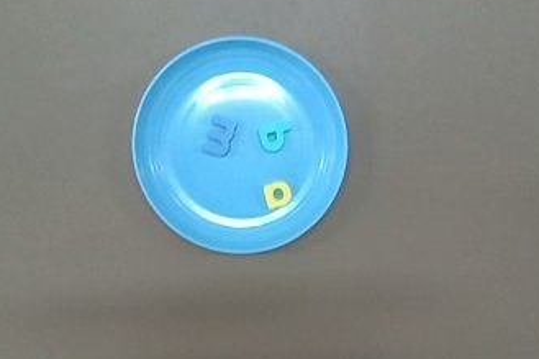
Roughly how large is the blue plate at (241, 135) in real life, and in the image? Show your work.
True size ≈ 19.8 cm
Edge pixels: (240, 36), (240, 253)
Apparent size = 253 - 36 = 217 px
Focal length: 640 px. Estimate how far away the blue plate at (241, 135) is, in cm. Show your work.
Depth = focal length · true size / apparent size = 640 · 19.8 / 217 = 58.4 cm
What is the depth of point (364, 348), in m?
0.649
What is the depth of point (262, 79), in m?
0.590
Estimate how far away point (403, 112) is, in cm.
60.9
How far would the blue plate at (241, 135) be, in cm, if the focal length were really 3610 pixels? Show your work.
Depth = focal length · true size / apparent size = 3610 · 19.8 / 217 = 329.4 cm
